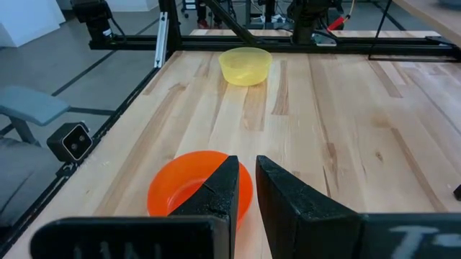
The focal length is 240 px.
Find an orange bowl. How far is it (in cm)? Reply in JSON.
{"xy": [181, 176], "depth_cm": 30.9}
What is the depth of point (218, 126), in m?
0.414
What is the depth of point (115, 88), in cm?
214.3
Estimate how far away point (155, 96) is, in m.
0.501
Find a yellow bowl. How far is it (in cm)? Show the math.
Pixel: (245, 62)
Endpoints: (221, 66), (269, 66)
Size in pixels = 269 − 221 = 48 px
Physical size ≈ 10.3 cm
Distance = focal length × physical size ÷ size in pixels = 240 × 10.3 ÷ 48 = 51.5 cm
